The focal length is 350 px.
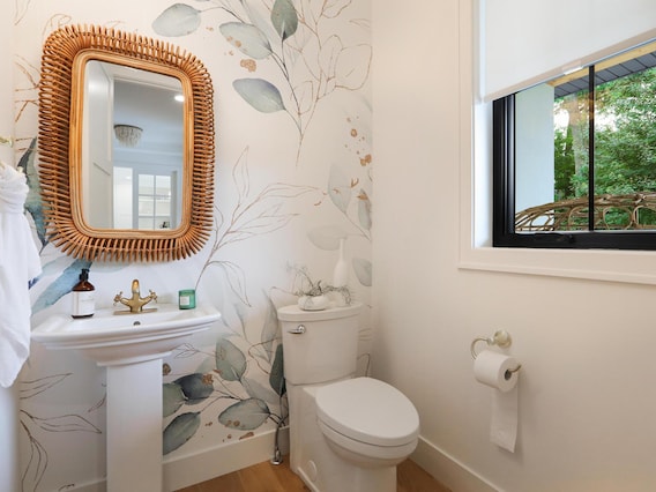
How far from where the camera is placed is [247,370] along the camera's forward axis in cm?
173

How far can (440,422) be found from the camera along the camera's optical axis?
160 centimetres

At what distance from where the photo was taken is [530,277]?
124cm

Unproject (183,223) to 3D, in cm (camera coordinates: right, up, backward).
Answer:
(-62, 10, -155)

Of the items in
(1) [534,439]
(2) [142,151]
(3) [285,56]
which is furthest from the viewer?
(3) [285,56]

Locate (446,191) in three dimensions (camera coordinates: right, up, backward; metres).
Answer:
(0.53, 0.24, -1.56)

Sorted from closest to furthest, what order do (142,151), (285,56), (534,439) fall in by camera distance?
(534,439) → (142,151) → (285,56)

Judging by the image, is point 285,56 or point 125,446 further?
point 285,56

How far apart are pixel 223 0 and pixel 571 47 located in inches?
57.7

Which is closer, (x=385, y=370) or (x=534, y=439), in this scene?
(x=534, y=439)

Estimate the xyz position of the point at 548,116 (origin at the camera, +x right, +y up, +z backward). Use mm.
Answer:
(875, 515, -1366)

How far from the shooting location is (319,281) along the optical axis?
191 cm

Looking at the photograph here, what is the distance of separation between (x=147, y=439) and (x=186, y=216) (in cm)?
88

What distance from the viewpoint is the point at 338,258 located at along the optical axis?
194cm

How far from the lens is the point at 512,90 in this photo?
1312mm

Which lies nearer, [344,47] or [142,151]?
[142,151]

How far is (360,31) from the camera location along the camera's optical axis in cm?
203

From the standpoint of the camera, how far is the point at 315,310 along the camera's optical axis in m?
1.66

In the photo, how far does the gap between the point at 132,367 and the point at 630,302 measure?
1634 millimetres

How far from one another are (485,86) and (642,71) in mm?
506

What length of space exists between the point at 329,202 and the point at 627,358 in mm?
1397

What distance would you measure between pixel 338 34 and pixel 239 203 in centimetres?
111

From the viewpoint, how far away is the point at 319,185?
1908 mm
